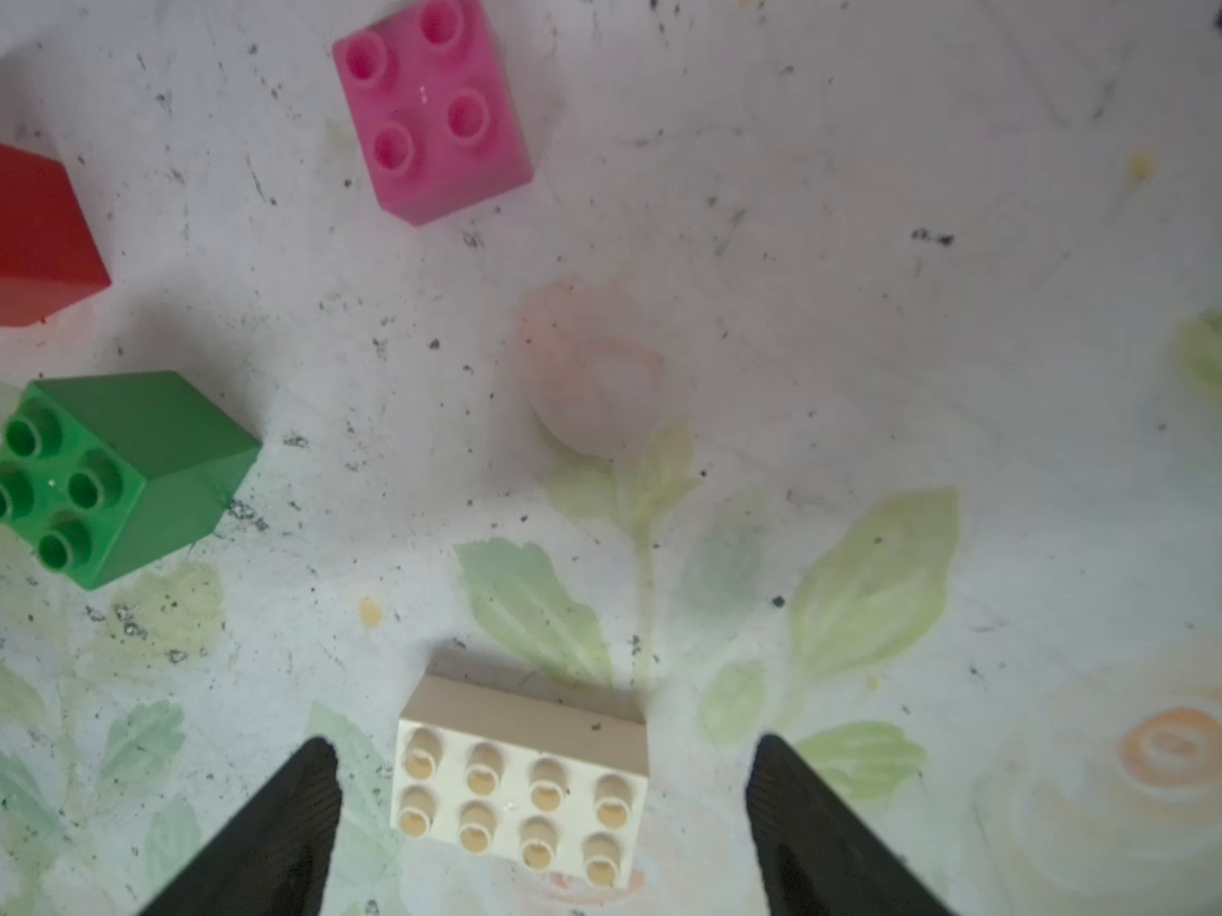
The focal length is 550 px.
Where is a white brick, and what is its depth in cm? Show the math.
Position in the image: (518, 794)
Opposite edges: (396, 754), (643, 809)
Size in pixels = sqrt((643 - 396)^2 + (809 - 754)^2) = 253 px
True size ≈ 6.2 cm
Depth = focal length * true size / size in pixels = 550 * 6.2 / 253 = 13.5 cm
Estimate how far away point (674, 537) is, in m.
0.140
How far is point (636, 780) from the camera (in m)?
0.134
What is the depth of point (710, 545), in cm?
13.8
